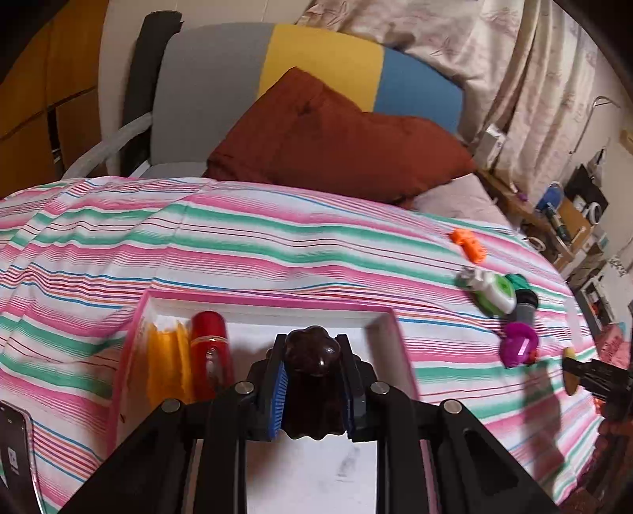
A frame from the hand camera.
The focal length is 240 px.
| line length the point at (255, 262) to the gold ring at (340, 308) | not found |
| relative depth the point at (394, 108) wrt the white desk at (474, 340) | not visible |
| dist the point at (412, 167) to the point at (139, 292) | 18 inches |
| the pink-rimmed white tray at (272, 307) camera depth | 7 inches |
